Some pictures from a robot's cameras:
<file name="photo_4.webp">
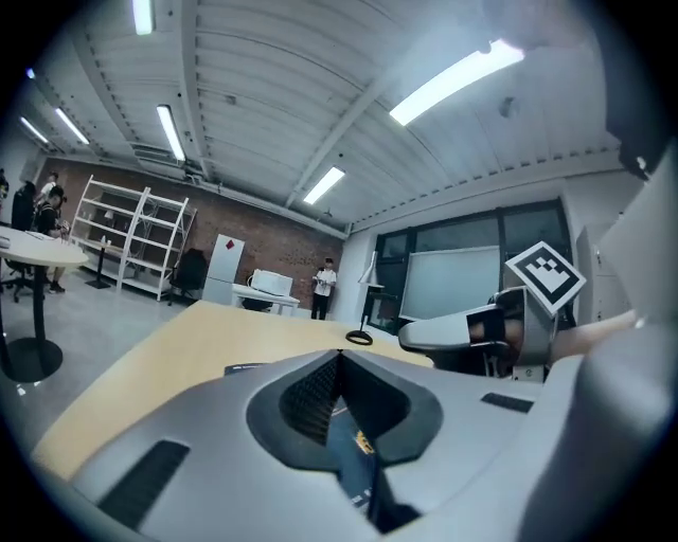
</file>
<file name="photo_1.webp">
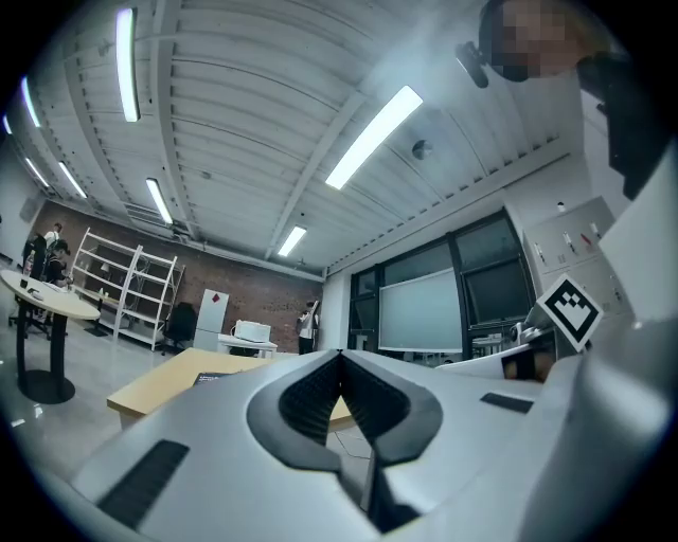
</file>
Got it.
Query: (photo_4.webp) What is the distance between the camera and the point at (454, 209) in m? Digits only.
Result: 2.16
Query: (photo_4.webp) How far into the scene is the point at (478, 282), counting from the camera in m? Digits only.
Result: 1.85
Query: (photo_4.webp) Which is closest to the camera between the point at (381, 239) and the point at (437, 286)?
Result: point at (437, 286)
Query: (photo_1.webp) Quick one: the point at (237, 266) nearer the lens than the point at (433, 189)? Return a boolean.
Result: False
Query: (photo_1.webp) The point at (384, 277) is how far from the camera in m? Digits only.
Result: 3.45
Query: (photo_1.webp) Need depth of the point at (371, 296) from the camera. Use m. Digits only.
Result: 3.49
